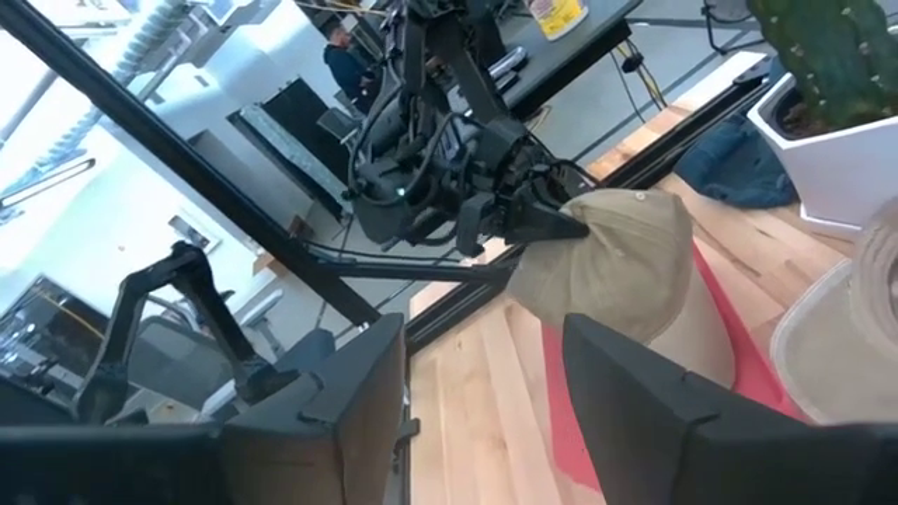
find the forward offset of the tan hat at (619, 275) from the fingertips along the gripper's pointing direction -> Approx. 27.2 centimeters
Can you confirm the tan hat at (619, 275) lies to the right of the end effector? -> Yes
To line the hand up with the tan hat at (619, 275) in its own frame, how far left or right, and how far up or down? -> Right by 14.1 centimeters and down by 10.1 centimeters
